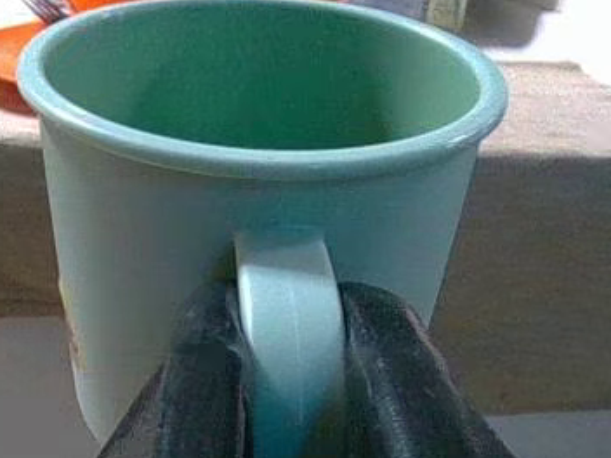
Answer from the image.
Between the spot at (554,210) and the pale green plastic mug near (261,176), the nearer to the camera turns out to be the pale green plastic mug near (261,176).
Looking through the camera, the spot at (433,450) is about 2.5 inches away.
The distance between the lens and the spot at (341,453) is 3.1 inches.
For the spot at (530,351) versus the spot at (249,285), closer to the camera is the spot at (249,285).
